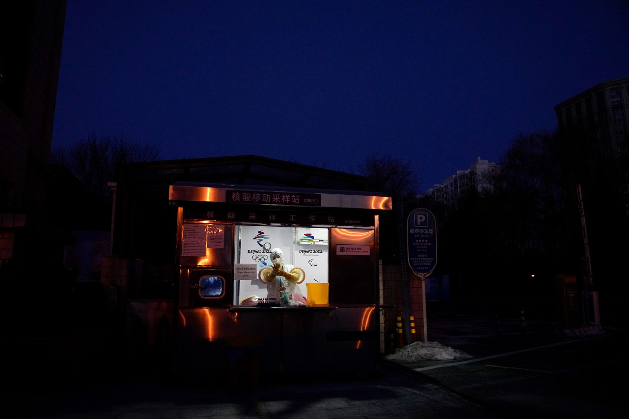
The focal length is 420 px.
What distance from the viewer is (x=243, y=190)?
7.45m

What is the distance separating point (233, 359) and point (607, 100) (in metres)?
72.2

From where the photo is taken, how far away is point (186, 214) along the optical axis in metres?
7.34

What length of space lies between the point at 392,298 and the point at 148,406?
602 centimetres

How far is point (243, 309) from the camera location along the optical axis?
7289mm

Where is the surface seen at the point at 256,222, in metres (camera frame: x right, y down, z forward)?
(-1.05, 0.24, 7.67)

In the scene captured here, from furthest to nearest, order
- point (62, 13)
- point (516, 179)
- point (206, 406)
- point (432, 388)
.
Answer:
point (516, 179), point (62, 13), point (432, 388), point (206, 406)

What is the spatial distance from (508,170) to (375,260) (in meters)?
24.1

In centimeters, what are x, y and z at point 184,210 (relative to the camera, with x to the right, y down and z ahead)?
(-224, 1, 733)

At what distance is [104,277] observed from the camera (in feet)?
29.7

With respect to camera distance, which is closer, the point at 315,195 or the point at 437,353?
the point at 315,195

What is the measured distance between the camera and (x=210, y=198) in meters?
7.29

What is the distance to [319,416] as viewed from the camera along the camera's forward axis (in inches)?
218

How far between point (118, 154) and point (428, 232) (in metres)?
28.7

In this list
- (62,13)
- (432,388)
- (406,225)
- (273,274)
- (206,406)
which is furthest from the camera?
(62,13)

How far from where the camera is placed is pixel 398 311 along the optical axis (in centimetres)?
1015

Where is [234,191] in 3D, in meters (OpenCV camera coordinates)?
(-1.39, -0.31, 7.42)

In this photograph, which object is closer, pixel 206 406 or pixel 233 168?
pixel 206 406

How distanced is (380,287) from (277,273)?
2.92 m

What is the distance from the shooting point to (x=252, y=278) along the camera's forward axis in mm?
7766

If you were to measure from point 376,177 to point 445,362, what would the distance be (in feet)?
97.4

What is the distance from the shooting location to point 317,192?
780 cm

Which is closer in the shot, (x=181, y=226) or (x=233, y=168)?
(x=181, y=226)
